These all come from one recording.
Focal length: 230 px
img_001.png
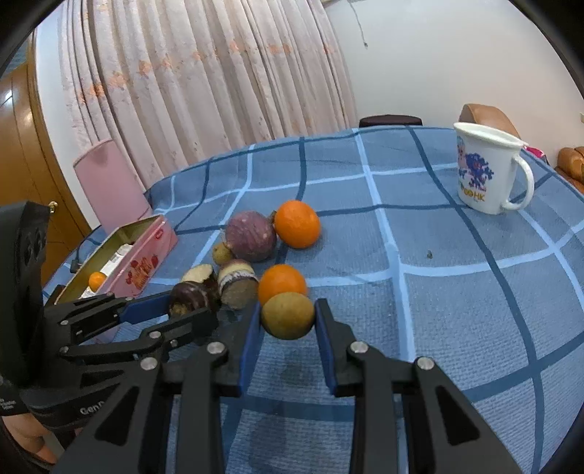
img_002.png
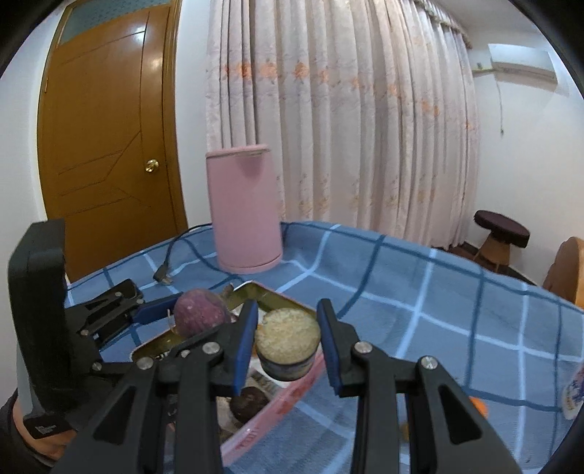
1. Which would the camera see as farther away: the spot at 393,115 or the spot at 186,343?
The spot at 393,115.
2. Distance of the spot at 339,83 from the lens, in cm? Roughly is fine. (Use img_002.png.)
95 cm.
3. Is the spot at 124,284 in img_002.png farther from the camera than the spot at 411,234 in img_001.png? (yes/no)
Yes.
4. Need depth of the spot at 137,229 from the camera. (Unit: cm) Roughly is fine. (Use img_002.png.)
94 cm.
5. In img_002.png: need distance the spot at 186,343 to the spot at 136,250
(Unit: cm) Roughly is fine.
110 cm.
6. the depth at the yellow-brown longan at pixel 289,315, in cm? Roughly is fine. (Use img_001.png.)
11 cm.
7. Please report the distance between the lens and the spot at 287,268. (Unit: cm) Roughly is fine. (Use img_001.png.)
16 cm.
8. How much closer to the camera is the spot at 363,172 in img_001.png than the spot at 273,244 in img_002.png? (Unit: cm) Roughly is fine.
10 cm.
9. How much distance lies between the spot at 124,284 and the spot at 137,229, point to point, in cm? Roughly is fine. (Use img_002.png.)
75 cm.
